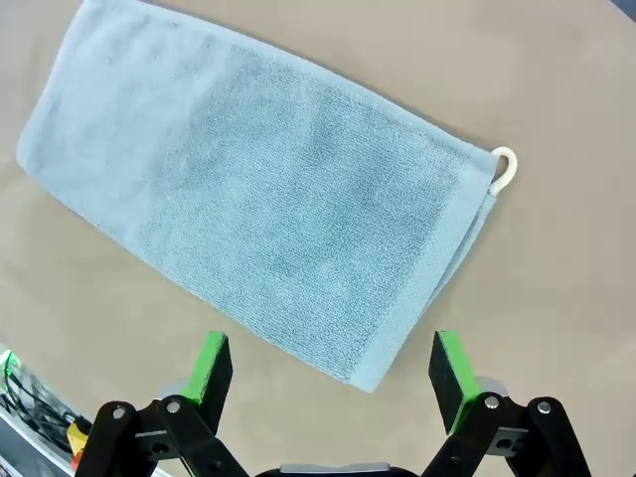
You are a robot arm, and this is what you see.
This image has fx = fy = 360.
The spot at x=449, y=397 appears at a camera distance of 112 millimetres.
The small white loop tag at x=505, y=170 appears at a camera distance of 200 millimetres.
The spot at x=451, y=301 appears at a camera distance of 226 millimetres.
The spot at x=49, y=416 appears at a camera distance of 545 millimetres.
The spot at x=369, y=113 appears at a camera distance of 204 millimetres.
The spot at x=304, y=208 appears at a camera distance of 225 millimetres.
